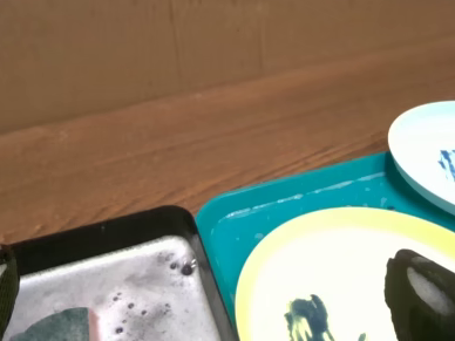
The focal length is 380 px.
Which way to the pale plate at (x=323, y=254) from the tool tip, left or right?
right
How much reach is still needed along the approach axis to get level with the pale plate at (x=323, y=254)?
0.157 m
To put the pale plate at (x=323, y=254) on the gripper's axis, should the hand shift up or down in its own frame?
down
